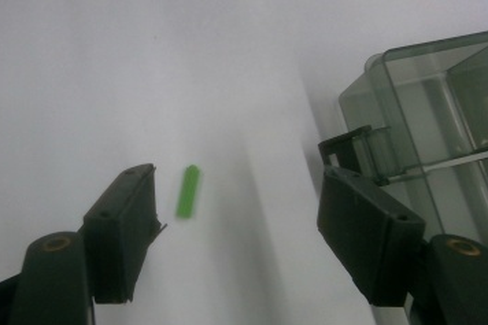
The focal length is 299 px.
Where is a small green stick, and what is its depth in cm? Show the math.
Position in the image: (188, 191)
Endpoints: (184, 219), (192, 165)
Size in pixels = √((192 − 184)² + (219 − 165)²) = 55 px
Real size ≈ 2.6 cm
Distance from the camera = focal length × real size ÷ size in pixels = 299 × 2.6 ÷ 55 = 14.1 cm
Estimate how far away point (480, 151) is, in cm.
15.1
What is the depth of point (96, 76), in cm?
15.3
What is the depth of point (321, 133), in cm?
15.4
